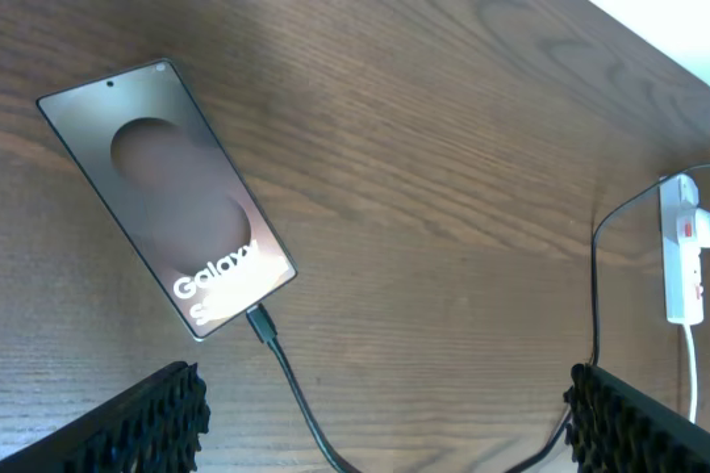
Determine the left-right offset of the phone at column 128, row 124 from the fingertips. Round it.
For the phone: 16 cm left.

if the hand moves 40 cm straight ahead, does it still fall short of the phone
(yes/no)
No

From the hand camera, give the phone's vertical offset from the gripper centerline. Round it.
Moving 2 cm up aligns it.

